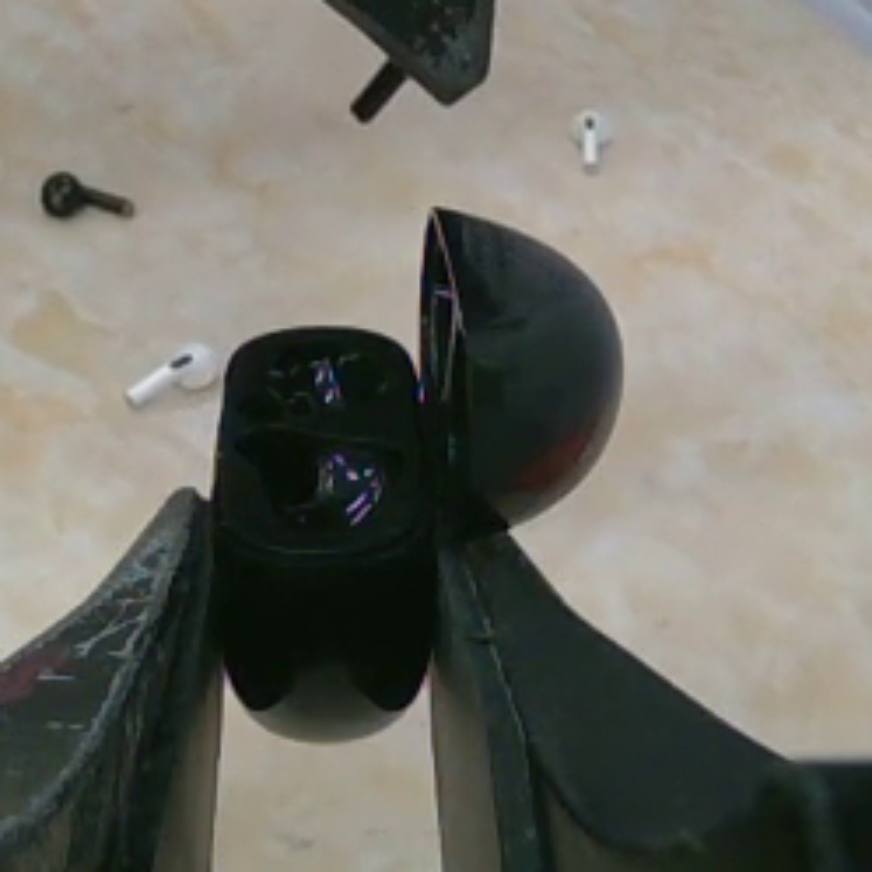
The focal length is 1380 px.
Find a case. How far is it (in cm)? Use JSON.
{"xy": [316, 502], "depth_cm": 12.9}
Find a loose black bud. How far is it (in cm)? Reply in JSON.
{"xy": [89, 197], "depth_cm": 50.0}
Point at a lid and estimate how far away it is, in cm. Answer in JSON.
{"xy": [520, 365], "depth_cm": 12.4}
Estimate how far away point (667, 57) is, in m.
0.665
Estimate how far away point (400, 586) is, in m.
0.123
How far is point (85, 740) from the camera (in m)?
0.082
